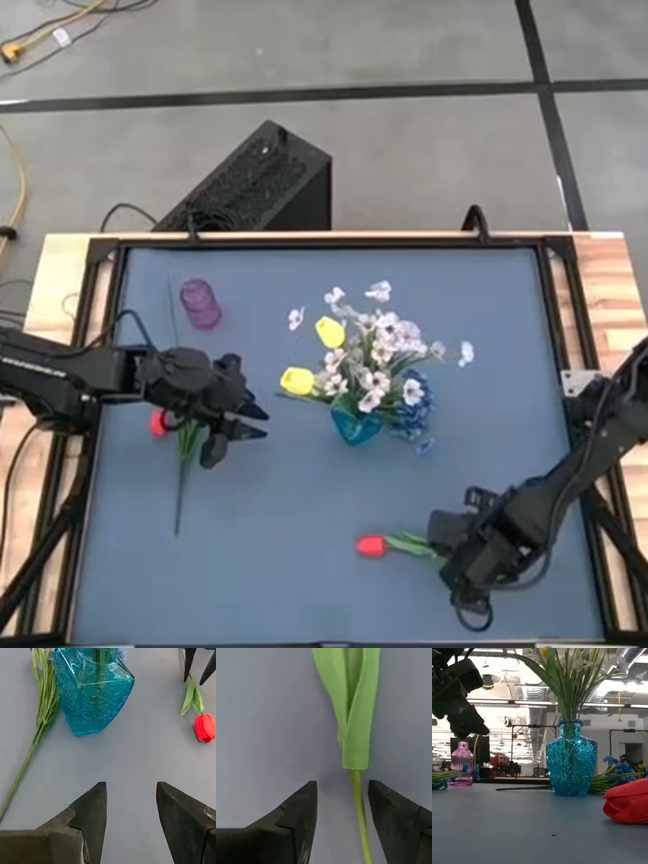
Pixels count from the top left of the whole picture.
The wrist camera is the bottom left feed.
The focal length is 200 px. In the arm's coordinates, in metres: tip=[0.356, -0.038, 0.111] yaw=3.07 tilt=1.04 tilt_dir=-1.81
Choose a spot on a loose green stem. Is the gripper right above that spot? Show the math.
Loose green stem: pixel (31, 750)
Where the gripper would land: (94, 843)
Offset right in the image ≈ -0.083 m
Offset up in the image ≈ 0.093 m
Image right, in the arm's axes = (cos(yaw), sin(yaw)) = (cos(3.07), sin(3.07)) = (-0.997, 0.072)
Image up, in the arm's axes = (-sin(yaw), cos(yaw)) = (-0.072, -0.997)
Move = offset right · image right + offset up · image up = -0.083 · (-0.997, 0.072) + 0.093 · (-0.072, -0.997) = (0.076, -0.099) m
New position = tip + move = (0.356, -0.038) + (0.076, -0.099) = (0.432, -0.137) m
Length of the move = √(0.076² + (-0.099)²) = 0.125 m
Lined up (within 0.02 m)? 0.125 ≥ 0.02, so no
